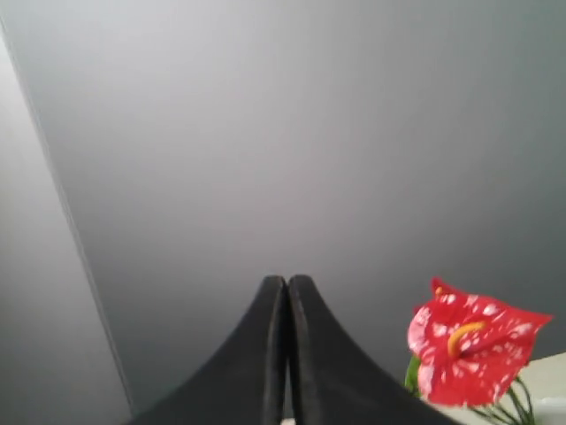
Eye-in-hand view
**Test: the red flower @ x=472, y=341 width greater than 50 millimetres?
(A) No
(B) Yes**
B

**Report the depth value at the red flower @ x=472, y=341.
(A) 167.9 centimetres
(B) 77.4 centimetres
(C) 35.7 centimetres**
C

